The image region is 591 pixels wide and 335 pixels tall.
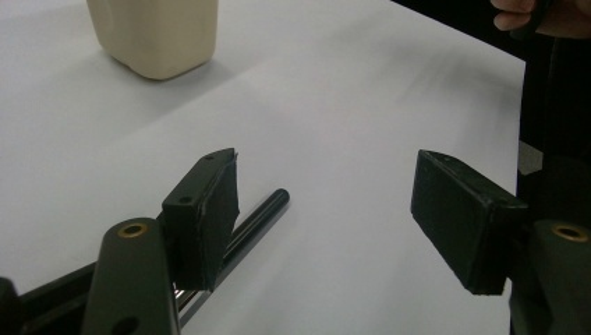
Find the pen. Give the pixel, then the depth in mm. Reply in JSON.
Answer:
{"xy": [261, 217], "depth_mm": 189}

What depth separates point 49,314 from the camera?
0.06 metres

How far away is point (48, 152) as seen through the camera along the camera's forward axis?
0.633 feet

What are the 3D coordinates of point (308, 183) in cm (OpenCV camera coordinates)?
(1.0, 1.2, 22.9)

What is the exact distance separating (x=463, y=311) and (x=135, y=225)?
0.666 ft

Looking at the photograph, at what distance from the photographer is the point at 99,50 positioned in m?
0.27

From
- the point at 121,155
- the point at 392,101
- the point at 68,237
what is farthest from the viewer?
the point at 392,101

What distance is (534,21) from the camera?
320 mm

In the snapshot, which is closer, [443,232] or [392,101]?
[443,232]

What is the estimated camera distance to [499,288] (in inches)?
3.03

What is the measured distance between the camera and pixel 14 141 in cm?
19.2

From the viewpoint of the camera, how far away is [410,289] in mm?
192

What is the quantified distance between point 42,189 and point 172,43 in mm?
136

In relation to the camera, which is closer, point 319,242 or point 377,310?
point 377,310

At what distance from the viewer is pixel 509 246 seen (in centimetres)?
7.3

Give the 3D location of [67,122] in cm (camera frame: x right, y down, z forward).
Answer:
(-16.1, -3.2, 21.2)

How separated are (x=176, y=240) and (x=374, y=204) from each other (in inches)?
7.16

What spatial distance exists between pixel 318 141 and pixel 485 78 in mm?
312
